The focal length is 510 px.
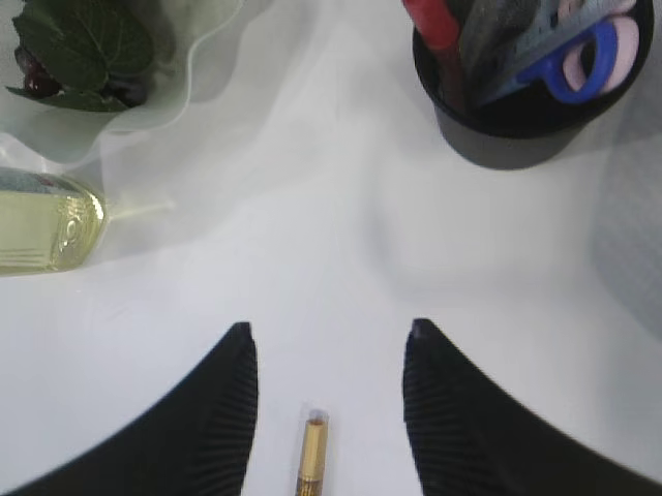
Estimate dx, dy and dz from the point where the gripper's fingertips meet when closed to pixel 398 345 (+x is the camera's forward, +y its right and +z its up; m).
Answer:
(0.175, 0.039, -0.043)

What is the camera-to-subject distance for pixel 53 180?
0.338 meters

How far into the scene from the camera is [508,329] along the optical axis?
28.0 centimetres

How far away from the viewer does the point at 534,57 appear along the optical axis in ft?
0.661

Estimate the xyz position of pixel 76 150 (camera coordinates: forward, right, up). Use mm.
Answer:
(300, -151, 46)

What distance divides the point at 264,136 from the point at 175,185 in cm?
7.0

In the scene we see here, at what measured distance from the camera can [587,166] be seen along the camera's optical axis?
271mm

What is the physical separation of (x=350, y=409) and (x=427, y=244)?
4.29 inches

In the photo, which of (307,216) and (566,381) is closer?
(566,381)

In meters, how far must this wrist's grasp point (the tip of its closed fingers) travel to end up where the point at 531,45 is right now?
0.149

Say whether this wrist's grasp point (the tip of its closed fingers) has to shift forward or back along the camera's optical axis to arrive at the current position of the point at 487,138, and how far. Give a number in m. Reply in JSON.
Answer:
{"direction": "forward", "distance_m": 0.072}

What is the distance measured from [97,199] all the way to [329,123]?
0.171 metres

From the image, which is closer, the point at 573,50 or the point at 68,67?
the point at 573,50

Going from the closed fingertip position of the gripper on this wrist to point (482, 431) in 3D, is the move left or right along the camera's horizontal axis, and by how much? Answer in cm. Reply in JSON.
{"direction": "right", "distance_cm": 2.3}

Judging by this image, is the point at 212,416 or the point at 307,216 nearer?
the point at 212,416

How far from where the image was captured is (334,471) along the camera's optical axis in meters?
0.305

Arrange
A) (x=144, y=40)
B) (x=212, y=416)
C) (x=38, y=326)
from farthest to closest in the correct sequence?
(x=38, y=326)
(x=144, y=40)
(x=212, y=416)

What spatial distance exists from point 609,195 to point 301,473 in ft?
0.757

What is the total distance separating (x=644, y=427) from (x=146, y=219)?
31.7 centimetres

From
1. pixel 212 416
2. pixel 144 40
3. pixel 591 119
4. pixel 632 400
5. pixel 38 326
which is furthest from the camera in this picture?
pixel 38 326

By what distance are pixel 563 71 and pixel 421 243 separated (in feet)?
0.418

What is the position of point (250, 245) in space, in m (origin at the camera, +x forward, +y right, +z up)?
(0.323, -0.053, -0.011)

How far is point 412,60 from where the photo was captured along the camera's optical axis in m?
0.298

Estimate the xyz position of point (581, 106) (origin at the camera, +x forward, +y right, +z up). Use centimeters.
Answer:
(18.9, 9.2, 4.5)

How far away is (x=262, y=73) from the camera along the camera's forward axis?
0.325 m

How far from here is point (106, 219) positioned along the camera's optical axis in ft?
1.161

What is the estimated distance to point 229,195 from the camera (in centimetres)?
32.9
